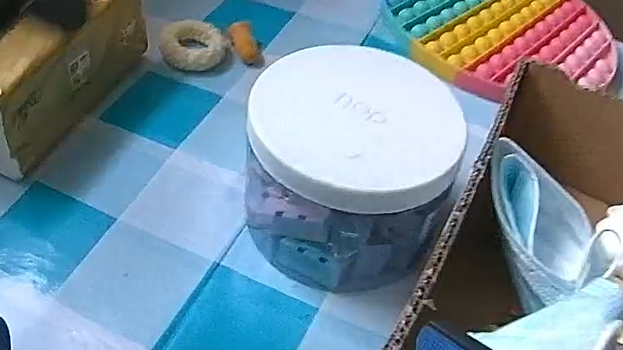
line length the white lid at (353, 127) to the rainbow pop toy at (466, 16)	24.4cm.
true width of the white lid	9.6cm.
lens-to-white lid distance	26.6cm.
